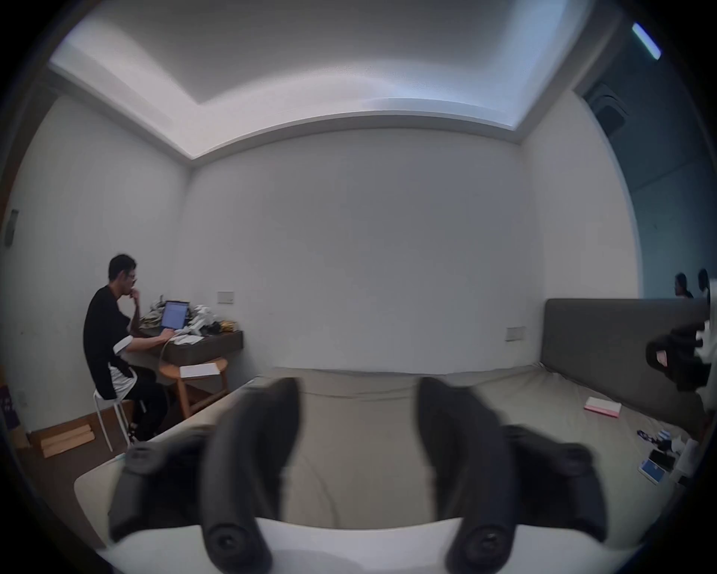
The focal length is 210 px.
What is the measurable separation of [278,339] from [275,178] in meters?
1.26

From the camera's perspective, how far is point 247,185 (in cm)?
150.0

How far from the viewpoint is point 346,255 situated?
1.39 meters

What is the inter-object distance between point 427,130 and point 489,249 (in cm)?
106.9

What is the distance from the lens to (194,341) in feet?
3.20

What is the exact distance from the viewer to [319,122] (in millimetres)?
1320

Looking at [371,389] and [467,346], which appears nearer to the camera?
[371,389]

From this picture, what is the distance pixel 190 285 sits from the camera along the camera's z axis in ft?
5.02

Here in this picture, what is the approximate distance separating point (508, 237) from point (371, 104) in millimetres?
1486

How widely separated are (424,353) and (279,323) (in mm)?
1021

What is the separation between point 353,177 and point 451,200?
0.72 m

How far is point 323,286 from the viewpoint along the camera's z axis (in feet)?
4.59

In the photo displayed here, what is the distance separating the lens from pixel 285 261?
56.58 inches

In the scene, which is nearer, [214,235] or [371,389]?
[371,389]

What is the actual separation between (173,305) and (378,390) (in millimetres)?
1560

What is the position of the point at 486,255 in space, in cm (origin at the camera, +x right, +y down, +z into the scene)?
(88.2, -22.7, 128.5)

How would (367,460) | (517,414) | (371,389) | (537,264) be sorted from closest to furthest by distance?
(367,460), (517,414), (371,389), (537,264)

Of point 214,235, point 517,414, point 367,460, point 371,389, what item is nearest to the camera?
point 367,460

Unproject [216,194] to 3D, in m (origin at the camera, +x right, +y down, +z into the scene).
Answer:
(-1.302, -0.850, 1.533)

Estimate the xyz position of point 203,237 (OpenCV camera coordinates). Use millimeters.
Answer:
(-1388, -454, 1528)

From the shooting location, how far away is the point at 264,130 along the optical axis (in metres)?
1.35

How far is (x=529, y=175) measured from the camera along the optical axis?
1.25 meters

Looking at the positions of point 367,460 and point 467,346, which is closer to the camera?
point 367,460
